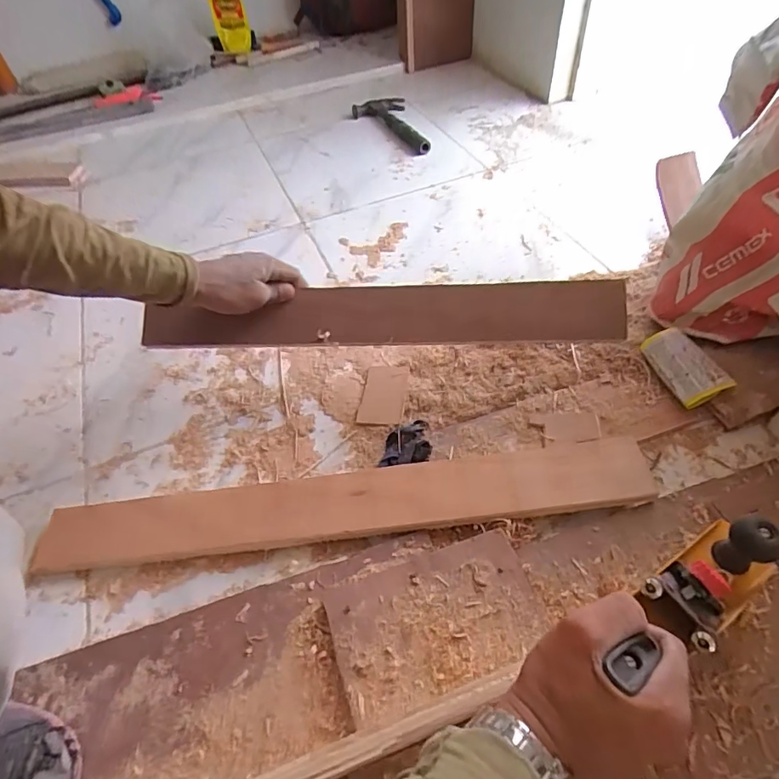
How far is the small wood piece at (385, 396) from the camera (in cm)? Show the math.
Opposite edges: (382, 366), (382, 425)
True span ≈ 8.1 cm
Span in pixels = 425 − 366 = 59 px
Focal length ≈ 490 px
Depth = focal length × true span / span in pixels = 490 × 8.1 / 59 = 67.3 cm
